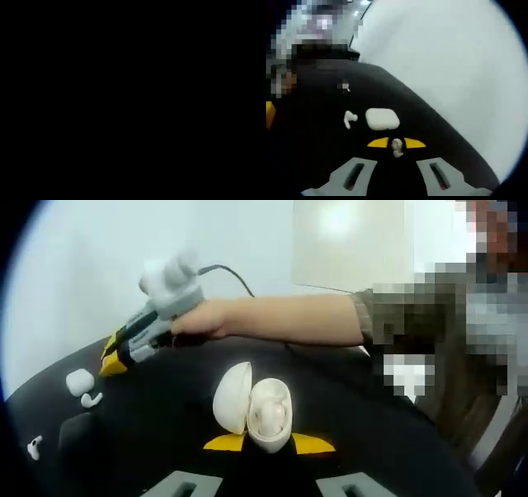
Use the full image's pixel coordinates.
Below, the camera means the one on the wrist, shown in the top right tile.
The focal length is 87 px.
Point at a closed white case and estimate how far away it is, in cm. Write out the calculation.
Pixel: (382, 118)
Opposite edges: (366, 119), (399, 119)
Size in the image = 399 − 366 = 33 px
Actual size ≈ 5.7 cm
Distance = focal length × actual size / size in the image = 87 × 5.7 / 33 = 15.0 cm
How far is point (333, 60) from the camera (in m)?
0.352
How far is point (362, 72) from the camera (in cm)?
35.2
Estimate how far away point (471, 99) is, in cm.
22.6
